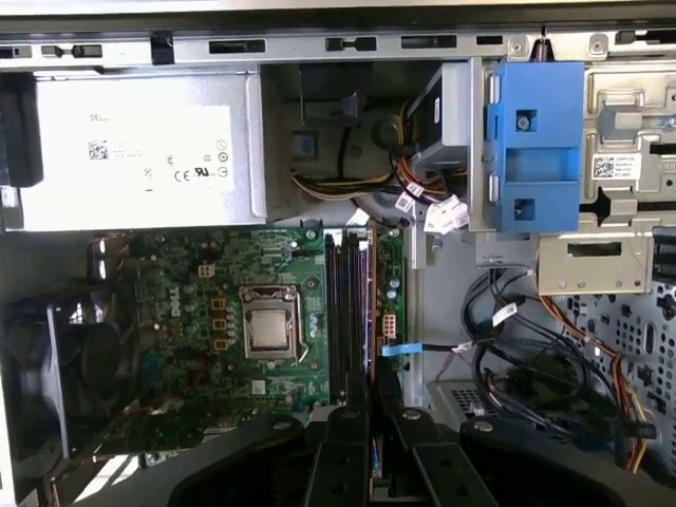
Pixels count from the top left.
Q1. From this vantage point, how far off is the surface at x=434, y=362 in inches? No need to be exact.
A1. 16

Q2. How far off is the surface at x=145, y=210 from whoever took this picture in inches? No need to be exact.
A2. 9

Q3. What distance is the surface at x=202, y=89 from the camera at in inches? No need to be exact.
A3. 8

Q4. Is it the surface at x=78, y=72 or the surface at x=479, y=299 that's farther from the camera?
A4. surface at x=479, y=299

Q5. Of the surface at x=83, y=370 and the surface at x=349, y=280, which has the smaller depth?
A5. surface at x=83, y=370

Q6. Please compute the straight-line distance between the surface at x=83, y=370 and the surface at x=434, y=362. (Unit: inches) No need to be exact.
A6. 11

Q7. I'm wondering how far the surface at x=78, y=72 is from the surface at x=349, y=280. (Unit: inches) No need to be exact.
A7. 9

